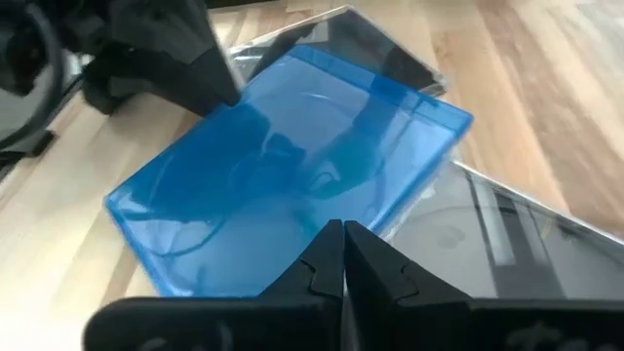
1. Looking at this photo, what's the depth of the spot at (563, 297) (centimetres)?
13 cm.
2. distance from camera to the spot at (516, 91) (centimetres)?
21 cm.
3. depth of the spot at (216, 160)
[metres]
0.18 m.
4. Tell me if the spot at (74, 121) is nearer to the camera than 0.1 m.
Nope.
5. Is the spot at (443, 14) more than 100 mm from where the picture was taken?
Yep.
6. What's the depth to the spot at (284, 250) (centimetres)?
14 cm.
